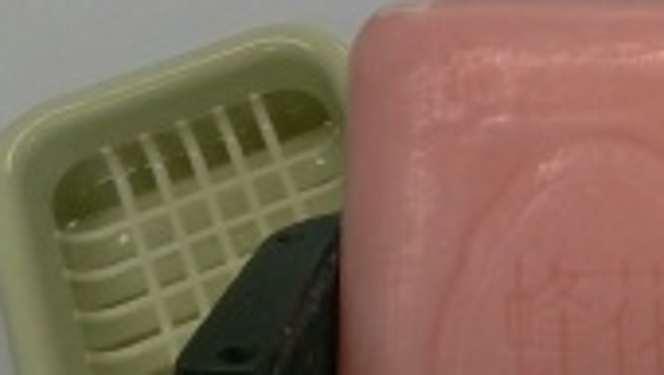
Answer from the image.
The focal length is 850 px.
Give the pixel coordinates of a pink soap. -> column 591, row 345
30 centimetres — is the surface at column 142, row 123 closer than that to the camera? -> Yes
Point to the pale green soap dish, then give the depth in cm. -> column 173, row 228, 20 centimetres
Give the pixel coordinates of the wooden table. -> I can't see the wooden table here.
distance from camera to the surface at column 236, row 87? No need to be exact. -> The camera is separated from the surface at column 236, row 87 by 21 centimetres.
